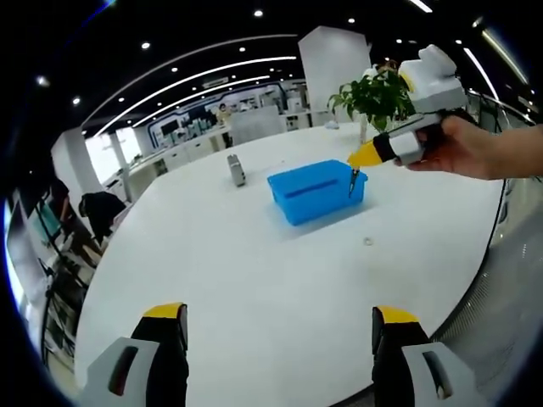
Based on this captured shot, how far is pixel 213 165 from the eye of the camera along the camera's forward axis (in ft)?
2.453

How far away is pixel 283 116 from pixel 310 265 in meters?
2.623

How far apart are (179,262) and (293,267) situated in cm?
21.0

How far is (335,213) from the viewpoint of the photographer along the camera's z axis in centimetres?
31.9

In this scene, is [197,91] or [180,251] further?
[197,91]

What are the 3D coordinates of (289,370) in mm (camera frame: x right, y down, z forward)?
(9, 152, 132)

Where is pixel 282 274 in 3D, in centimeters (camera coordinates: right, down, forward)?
(0.2, 7.5, 23.6)

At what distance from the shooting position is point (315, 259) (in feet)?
0.808

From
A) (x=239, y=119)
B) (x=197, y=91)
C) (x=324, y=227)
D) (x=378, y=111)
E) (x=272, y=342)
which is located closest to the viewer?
(x=272, y=342)

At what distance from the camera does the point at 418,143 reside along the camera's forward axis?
131 millimetres

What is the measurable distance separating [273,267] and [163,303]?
7.49 inches

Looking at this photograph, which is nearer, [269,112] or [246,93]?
[269,112]

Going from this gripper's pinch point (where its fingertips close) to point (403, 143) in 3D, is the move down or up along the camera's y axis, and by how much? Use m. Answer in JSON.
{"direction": "up", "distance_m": 0.137}

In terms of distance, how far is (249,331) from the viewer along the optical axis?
0.176 meters

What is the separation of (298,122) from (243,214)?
3.975 meters

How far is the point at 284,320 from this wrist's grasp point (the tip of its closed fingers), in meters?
0.087

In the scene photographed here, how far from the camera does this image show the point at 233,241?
31.0cm

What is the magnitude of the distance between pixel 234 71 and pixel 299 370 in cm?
559.1

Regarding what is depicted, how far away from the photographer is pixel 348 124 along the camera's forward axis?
41.24 inches

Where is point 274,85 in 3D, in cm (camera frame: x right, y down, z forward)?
(-18.7, -400.3, 425.9)

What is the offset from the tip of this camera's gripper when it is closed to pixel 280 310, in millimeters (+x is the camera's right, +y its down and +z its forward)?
(-4, 50, 78)

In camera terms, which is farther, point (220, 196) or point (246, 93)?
point (246, 93)

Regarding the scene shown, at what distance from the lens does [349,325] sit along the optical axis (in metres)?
0.161

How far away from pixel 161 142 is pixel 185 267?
607.9 centimetres

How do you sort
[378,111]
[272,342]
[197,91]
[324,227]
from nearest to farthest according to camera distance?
[272,342] < [324,227] < [378,111] < [197,91]

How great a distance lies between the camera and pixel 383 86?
1.508 feet

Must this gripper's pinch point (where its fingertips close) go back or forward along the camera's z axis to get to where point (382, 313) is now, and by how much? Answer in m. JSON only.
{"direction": "back", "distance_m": 0.032}
